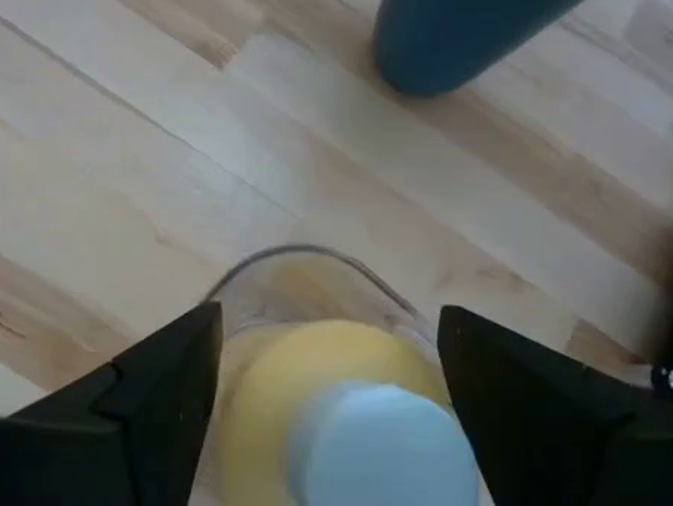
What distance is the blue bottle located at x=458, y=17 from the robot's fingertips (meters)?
That's about 0.152 meters.
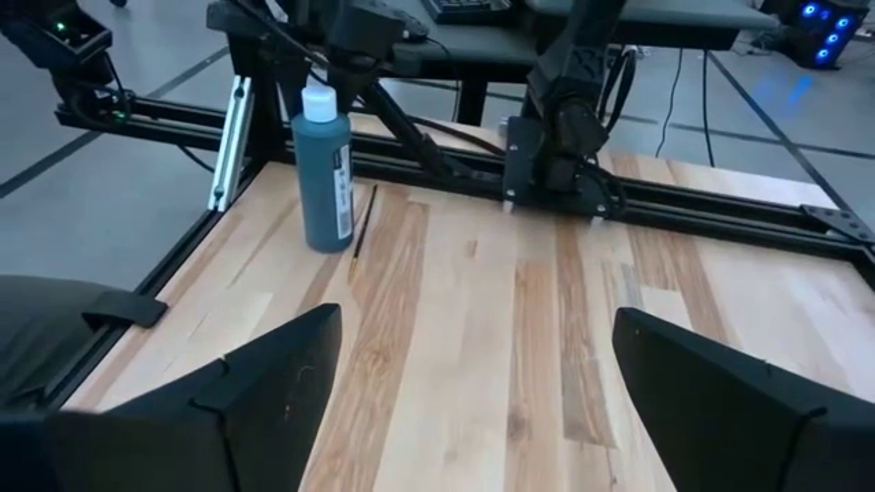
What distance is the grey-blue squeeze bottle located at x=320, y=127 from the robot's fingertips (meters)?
That's about 0.307 meters.
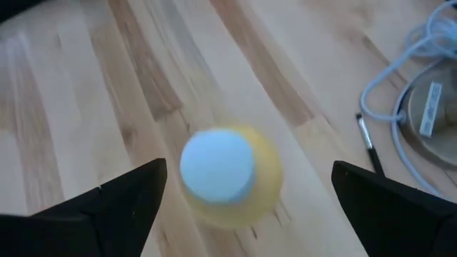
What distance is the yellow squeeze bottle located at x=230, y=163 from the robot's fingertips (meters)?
That's about 0.026 meters.
